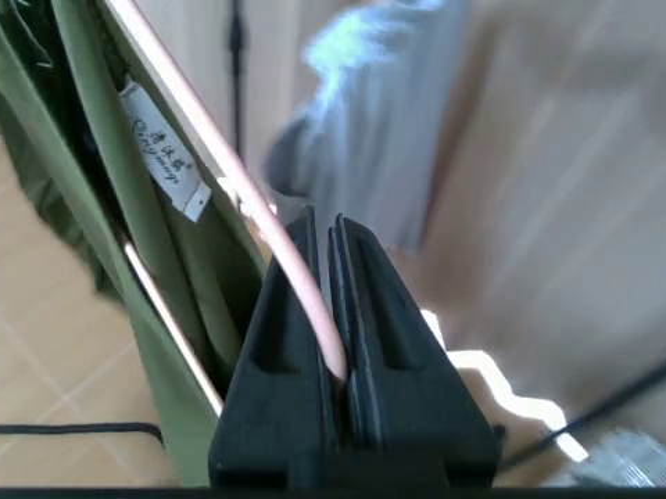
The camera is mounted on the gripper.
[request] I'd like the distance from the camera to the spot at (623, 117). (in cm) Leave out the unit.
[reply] 68
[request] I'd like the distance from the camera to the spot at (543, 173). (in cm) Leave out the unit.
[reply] 81
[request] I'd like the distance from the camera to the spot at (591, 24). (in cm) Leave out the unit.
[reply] 62
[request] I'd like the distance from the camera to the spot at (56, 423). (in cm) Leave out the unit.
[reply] 104
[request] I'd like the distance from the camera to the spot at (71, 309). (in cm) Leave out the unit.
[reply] 121
